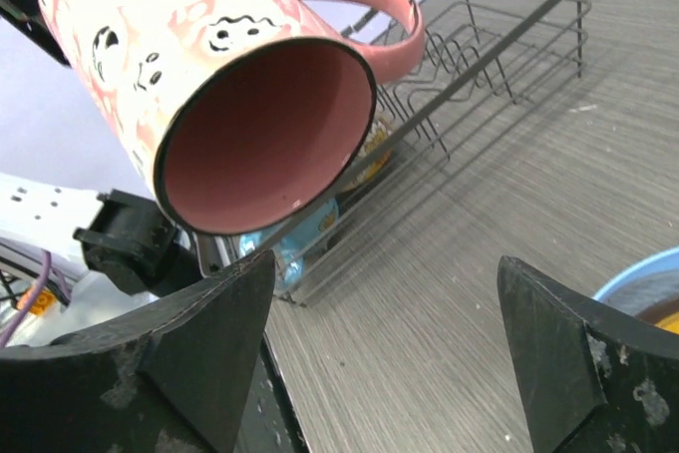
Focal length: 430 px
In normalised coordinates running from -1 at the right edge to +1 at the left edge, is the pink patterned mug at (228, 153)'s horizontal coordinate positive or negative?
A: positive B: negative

A

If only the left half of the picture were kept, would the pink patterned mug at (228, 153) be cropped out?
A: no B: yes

A

